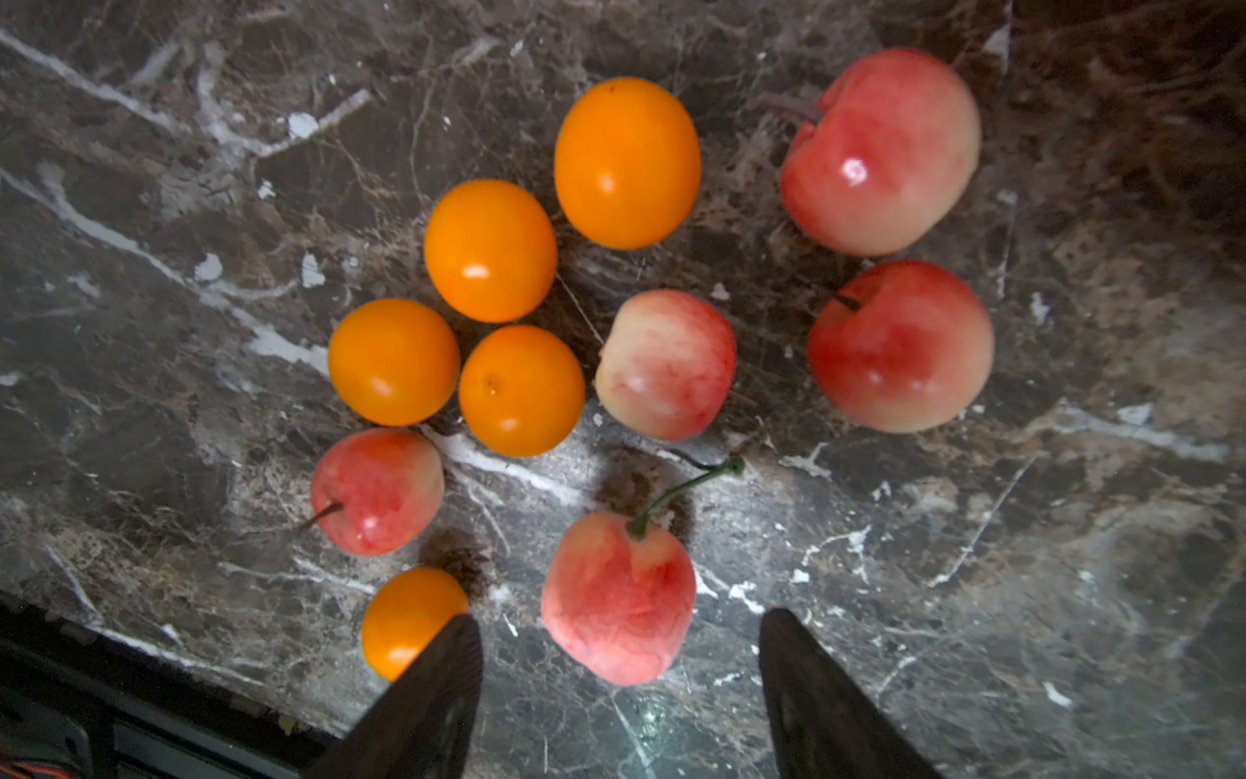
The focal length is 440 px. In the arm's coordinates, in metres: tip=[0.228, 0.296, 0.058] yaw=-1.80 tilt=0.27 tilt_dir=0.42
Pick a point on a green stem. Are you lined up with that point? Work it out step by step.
Green stem: pixel (733, 466)
Where the gripper would land: (635, 582)
Offset right in the picture ≈ 0.026 m
Offset up in the picture ≈ 0.018 m
Picture right, in the arm's axes = (cos(yaw), sin(yaw)) = (cos(-1.80), sin(-1.80)) = (-0.227, -0.974)
Picture up, in the arm's axes = (-sin(yaw), cos(yaw)) = (0.974, -0.227)
Move = offset right × picture right + offset up × picture up = 0.026 × (-0.227, -0.974) + 0.018 × (0.974, -0.227) = (0.012, -0.029) m
Goal = tip + move = (0.228, 0.296) + (0.012, -0.029) = (0.240, 0.267) m
Distance to move = √(0.012² + (-0.029)²) = 0.031 m
Lined up (within 0.02 m)? 0.031 ≥ 0.02, so no
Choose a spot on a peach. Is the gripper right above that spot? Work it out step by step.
Peach: pixel (668, 352)
Where the gripper would land: (635, 582)
Offset right in the picture ≈ 0.007 m
Offset up in the picture ≈ 0.056 m
Picture right, in the arm's axes = (cos(yaw), sin(yaw)) = (cos(-1.80), sin(-1.80)) = (-0.227, -0.974)
Picture up, in the arm's axes = (-sin(yaw), cos(yaw)) = (0.974, -0.227)
Move = offset right × picture right + offset up × picture up = 0.007 × (-0.227, -0.974) + 0.056 × (0.974, -0.227) = (0.053, -0.020) m
Goal = tip + move = (0.228, 0.296) + (0.053, -0.020) = (0.281, 0.276) m
Distance to move = √(0.053² + (-0.020)²) = 0.057 m
Lined up (within 0.02 m)? 0.057 ≥ 0.02, so no
